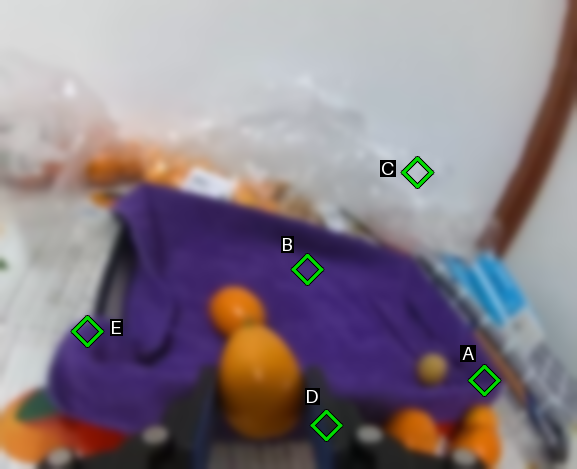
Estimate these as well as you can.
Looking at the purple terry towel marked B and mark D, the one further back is the purple terry towel marked B.
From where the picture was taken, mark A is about 10 inches away.
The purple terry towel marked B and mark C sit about 12 inches from each other.
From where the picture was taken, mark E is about 4 inches away.
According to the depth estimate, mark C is 20 inches from the camera.
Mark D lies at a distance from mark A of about 10 inches.
